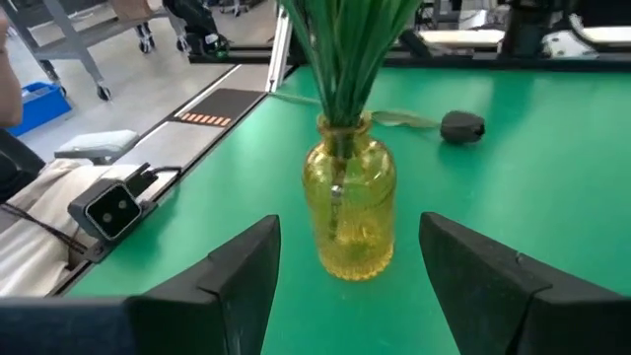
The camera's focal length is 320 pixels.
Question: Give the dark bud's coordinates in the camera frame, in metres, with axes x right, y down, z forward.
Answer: 0.159, -0.056, 0.341

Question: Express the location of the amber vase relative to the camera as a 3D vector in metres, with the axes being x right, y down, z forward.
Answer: 0.020, -0.002, 0.182

